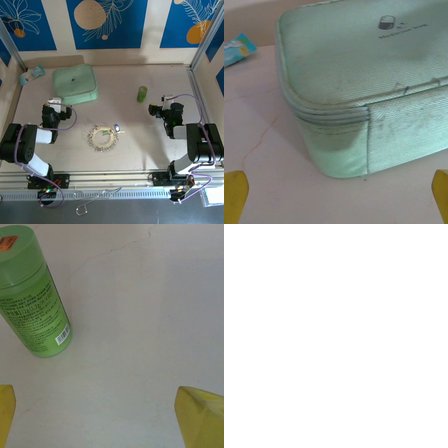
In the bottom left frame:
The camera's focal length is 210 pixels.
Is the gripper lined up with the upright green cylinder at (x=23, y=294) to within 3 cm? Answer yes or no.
No.
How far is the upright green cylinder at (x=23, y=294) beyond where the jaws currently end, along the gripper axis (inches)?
The approach depth from the fingertips to the upright green cylinder at (x=23, y=294) is about 2.4 in.
